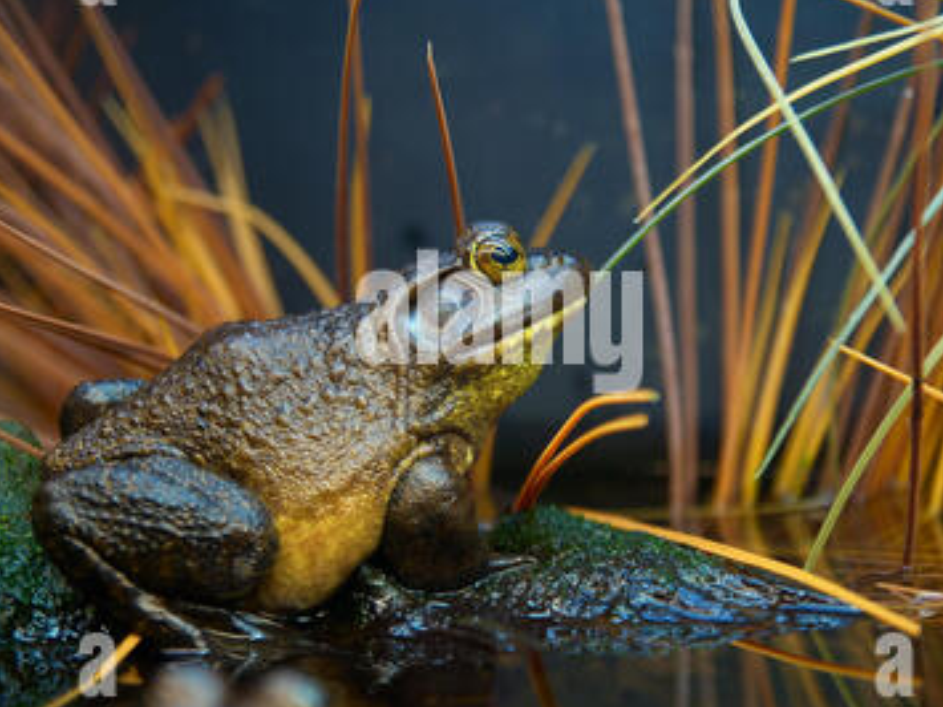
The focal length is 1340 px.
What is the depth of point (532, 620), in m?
0.333
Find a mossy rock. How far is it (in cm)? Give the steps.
Position in the image: (588, 594)
Opposite edges: (338, 599), (854, 609)
Size in the image = sqrt((854 - 338)**2 + (609 - 599)**2) = 516 px
Actual size ~ 13.0 cm
Distance = focal length * actual size / size in the image = 1340 * 13.0 / 516 = 33.8 cm
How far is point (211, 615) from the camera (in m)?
0.325
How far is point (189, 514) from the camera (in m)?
0.318
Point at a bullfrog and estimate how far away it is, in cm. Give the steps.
Position in the image: (298, 447)
Opposite edges: (59, 564), (580, 299)
Size in the image = sqrt((580 - 59)**2 + (564 - 299)**2) = 585 px
Actual size ~ 14.5 cm
Distance = focal length * actual size / size in the image = 1340 * 14.5 / 585 = 33.2 cm
